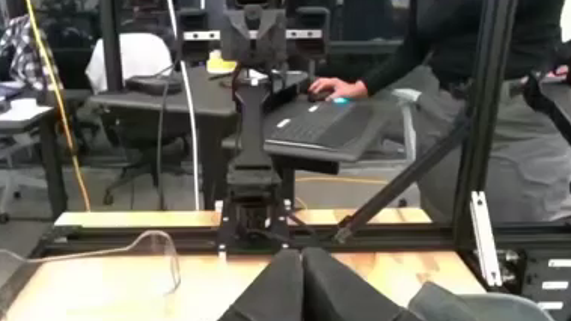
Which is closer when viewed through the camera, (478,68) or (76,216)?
(478,68)

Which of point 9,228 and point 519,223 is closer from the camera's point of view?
point 519,223

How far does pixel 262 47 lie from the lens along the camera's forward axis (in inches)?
22.22

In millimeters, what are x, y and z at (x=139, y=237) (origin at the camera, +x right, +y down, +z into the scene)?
(-255, 133, 826)

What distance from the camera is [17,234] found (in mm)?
2554

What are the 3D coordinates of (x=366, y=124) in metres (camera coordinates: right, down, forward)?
(0.220, -0.098, 1.371)

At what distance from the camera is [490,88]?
76.9cm

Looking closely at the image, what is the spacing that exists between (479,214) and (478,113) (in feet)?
0.529

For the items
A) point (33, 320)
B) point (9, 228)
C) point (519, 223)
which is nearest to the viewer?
point (33, 320)

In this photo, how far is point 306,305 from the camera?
85 mm

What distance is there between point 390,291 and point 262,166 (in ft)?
0.917

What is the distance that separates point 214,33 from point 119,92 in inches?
32.50

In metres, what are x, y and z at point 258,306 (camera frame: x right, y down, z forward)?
(-0.004, 0.022, 0.073)

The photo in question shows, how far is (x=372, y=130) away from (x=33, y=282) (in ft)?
2.988

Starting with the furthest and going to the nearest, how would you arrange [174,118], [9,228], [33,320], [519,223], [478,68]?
[9,228]
[174,118]
[519,223]
[478,68]
[33,320]

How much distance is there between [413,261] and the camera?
829mm

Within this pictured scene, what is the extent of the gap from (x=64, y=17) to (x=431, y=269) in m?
3.121

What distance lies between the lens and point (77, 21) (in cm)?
317.9

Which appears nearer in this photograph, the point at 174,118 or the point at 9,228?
the point at 174,118

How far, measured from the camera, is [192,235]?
868 millimetres

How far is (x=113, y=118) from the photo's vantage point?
134.3 centimetres

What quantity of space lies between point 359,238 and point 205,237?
10.74 inches

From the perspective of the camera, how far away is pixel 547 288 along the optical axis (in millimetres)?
886
